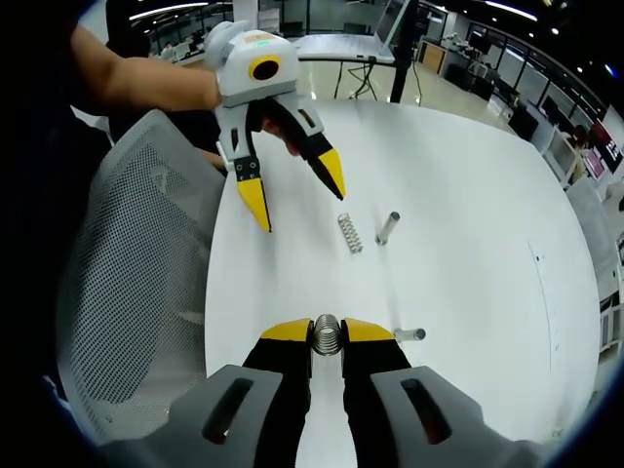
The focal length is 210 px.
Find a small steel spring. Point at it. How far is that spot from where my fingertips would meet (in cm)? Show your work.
Where the fingertips would meet: pixel (325, 325), depth ≈ 12.5 cm
Small steel spring: pixel (345, 223), depth ≈ 26.7 cm
Forward = object depth - fingertip depth = 26.7 - 12.5 = 14.2 cm
Right of the fingertips ≈ 3.0 cm
Down from the fingertips ≈ -7.1 cm
Total distance = √(forward² + right² + down²) = √(14.2² + 3.0² + (-7.1)²) = 16.2 cm
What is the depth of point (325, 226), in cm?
26.8
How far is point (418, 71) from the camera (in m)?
2.983
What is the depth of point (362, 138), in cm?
36.8
